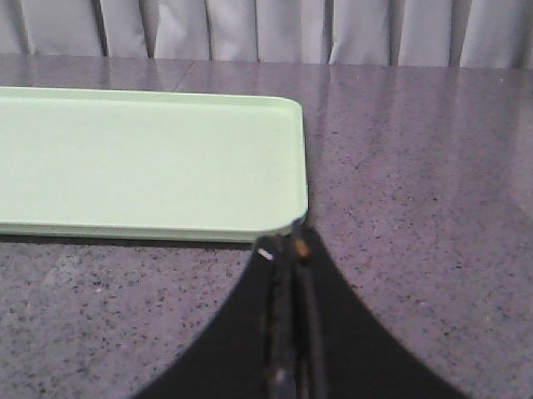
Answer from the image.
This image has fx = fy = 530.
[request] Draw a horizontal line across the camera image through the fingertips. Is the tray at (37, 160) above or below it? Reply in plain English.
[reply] The tray at (37, 160) appears above the fingertips in the camera image.
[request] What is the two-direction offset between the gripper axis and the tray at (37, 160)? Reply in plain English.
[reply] The sideways and vertical offset from the gripper's axis to the tray at (37, 160) is 19.1 centimeters left and 9.6 centimeters down.
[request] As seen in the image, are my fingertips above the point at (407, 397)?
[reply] Yes.
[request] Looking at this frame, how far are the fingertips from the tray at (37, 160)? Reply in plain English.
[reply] The tray at (37, 160) is located 35.0 centimeters from the end effector's fingertips.
